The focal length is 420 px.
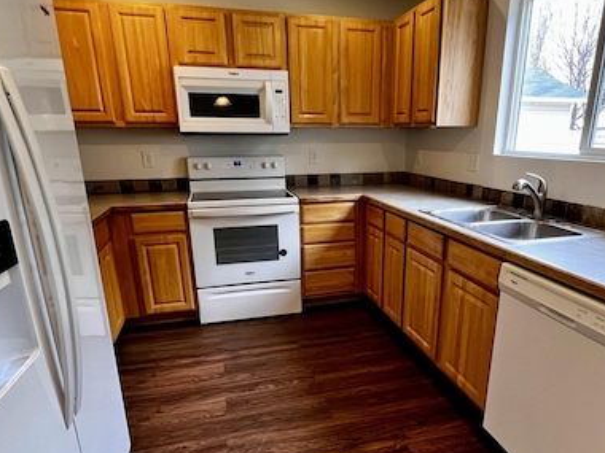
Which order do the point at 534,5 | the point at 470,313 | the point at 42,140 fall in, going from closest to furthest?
1. the point at 42,140
2. the point at 470,313
3. the point at 534,5

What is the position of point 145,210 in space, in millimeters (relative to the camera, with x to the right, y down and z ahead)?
(-1000, -82, 2851)

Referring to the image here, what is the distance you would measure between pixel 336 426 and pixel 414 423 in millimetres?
372

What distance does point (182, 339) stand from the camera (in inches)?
112

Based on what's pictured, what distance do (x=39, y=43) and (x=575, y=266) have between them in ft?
5.59

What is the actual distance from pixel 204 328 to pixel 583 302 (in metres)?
2.46

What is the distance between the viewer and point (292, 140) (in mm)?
3572

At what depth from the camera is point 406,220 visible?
243cm

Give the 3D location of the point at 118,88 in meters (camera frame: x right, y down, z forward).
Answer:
(-1.20, -0.89, 3.02)

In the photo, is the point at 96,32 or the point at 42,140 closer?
the point at 42,140

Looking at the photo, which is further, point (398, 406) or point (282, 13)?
point (282, 13)

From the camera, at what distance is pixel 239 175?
11.2 ft

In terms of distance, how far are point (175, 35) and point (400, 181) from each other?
2.08m

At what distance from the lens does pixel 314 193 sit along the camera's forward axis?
10.9 feet

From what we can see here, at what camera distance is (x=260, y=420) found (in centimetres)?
195

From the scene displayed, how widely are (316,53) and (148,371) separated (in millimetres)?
2441

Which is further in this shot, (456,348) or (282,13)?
(282,13)

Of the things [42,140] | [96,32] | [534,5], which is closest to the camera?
[42,140]

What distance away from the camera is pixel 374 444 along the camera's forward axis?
1.74m

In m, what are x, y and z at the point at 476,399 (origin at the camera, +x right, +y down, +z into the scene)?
(0.79, 0.78, 1.74)

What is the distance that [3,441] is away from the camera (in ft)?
2.71

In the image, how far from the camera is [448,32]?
8.52 feet

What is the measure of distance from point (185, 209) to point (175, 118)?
671 millimetres
